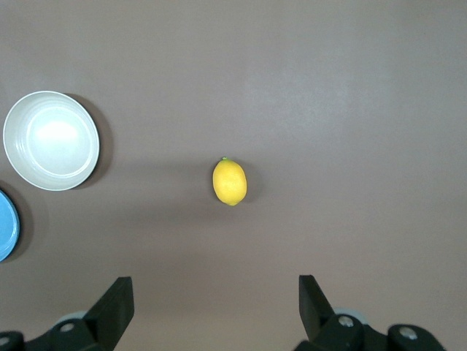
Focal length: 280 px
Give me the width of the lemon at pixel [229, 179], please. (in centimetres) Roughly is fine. 6
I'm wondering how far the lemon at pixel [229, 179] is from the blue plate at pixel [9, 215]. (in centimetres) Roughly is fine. 47
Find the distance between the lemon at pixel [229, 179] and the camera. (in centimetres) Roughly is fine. 52
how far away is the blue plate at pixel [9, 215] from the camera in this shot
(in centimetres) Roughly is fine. 59
